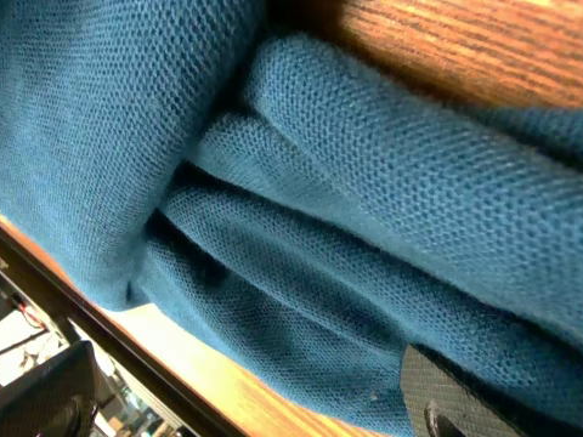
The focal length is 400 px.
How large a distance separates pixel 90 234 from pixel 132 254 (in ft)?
0.052

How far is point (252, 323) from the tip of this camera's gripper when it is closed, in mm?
17

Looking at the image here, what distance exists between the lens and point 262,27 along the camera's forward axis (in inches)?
2.59

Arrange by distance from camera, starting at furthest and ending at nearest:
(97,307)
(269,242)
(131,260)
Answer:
(97,307)
(131,260)
(269,242)

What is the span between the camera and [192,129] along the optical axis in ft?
0.243

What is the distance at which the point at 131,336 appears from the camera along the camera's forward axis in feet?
0.947

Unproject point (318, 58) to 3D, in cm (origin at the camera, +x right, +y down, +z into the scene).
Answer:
(0.4, -2.6, 6.3)

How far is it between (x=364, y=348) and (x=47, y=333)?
1.101 feet

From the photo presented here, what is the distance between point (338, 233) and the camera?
0.083 metres

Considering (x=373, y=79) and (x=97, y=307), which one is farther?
(x=97, y=307)

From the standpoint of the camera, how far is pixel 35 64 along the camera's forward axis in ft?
0.271

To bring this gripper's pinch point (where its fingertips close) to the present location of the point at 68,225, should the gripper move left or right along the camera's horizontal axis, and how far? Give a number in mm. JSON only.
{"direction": "left", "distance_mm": 55}

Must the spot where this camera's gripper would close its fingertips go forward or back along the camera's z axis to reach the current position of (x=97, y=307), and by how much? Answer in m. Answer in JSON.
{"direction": "forward", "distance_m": 0.210}

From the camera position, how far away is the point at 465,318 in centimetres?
7.5

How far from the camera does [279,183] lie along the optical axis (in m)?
0.077

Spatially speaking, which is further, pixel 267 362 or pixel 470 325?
pixel 267 362

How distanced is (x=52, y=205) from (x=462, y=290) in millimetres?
105

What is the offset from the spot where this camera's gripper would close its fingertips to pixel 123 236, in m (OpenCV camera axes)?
(-0.037, -0.030, 0.008)

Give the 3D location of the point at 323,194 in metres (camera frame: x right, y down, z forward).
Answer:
(0.006, -0.004, 0.073)

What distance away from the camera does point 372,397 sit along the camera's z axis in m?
0.107

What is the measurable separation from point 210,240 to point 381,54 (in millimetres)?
57

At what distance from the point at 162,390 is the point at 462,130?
29.1 cm

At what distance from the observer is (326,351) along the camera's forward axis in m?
0.108

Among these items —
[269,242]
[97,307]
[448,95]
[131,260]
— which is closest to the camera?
[448,95]

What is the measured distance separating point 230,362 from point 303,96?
0.158m

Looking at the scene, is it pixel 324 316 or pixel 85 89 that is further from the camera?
pixel 324 316

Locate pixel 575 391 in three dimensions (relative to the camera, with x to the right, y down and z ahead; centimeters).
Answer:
(4.7, 2.9, 7.0)
